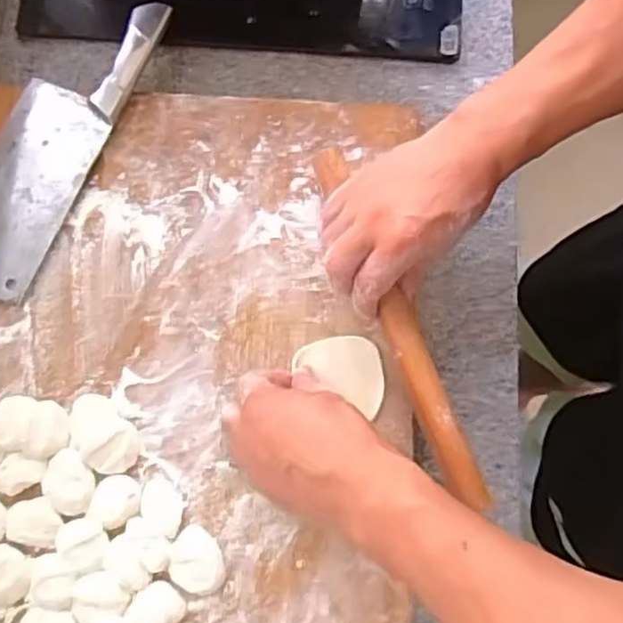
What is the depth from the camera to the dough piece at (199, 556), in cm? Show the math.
Edge pixels: (196, 525), (196, 596)
Physical size parallel to the image plane ≈ 5.1 cm
Size in the image = 596 - 525 = 71 px
Focal length ≈ 670 px
Distance = focal length × physical size / size in the image = 670 × 5.1 / 71 = 48.1 cm
